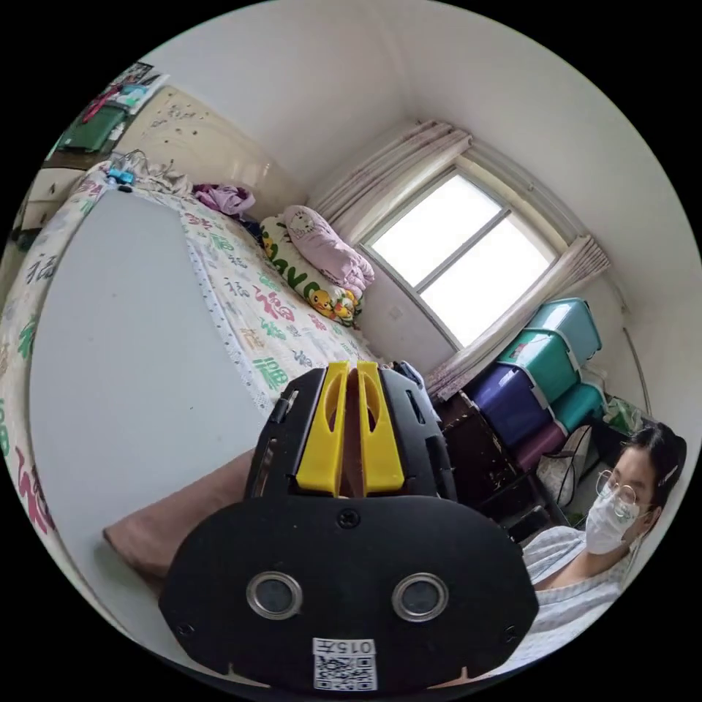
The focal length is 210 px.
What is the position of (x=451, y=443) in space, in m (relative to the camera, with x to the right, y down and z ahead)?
(0.585, 0.509, 1.083)

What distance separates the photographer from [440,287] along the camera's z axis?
6.138 feet

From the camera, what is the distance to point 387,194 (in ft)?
5.361

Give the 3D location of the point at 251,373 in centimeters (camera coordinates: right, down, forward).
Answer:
(-26.5, 4.0, 49.4)

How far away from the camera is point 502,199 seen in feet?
5.060

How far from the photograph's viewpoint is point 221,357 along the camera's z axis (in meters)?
0.444

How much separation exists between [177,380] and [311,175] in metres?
2.561

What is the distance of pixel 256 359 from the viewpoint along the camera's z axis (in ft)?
1.814

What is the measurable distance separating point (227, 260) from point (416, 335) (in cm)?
153.7

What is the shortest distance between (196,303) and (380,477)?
648mm

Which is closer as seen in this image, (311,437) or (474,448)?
(311,437)

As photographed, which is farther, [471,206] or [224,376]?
[471,206]

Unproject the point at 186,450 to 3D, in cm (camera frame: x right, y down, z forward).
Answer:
(-26.2, 14.5, 23.9)

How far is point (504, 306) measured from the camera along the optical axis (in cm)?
164.8

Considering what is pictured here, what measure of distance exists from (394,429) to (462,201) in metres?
2.727

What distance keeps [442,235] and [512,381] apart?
5.441 ft

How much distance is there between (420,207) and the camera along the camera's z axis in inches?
74.26

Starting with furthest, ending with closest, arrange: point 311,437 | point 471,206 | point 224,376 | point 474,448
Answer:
point 471,206
point 474,448
point 224,376
point 311,437

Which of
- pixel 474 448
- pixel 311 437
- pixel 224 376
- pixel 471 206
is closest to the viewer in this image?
pixel 311 437

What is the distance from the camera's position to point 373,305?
6.171 ft

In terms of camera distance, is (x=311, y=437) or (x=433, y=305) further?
(x=433, y=305)

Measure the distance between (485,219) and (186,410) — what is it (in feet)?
8.960

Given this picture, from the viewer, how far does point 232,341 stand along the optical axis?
0.511 m
